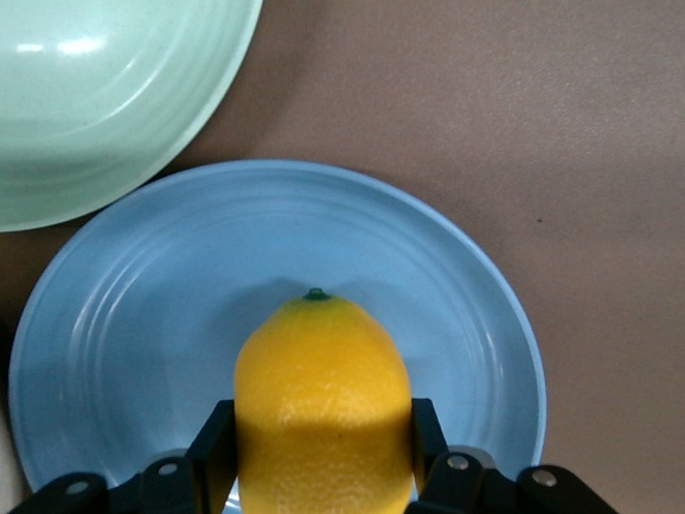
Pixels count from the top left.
From where this photo was taken, how far away is the spot at pixel column 239, row 411? A rough figure will do. 14cm
Depth to the lemon seen at column 324, row 423, please. A rough figure will do. 13cm
Compare the depth of the blue plate seen at column 126, row 322 and the spot at pixel column 385, row 506; which is closer to the camera? the spot at pixel column 385, row 506
Give the depth of the spot at pixel column 527, row 213 relative to the camera. A rough figure will do. 18cm
What distance is the spot at pixel column 492, row 400 from the camera at? A rough figure will do. 18cm
Camera distance of the spot at pixel column 177, row 264? A rough figure will do. 17cm
Guess how far the spot at pixel column 241, row 97 is from the lens. A rough figure will do. 17cm
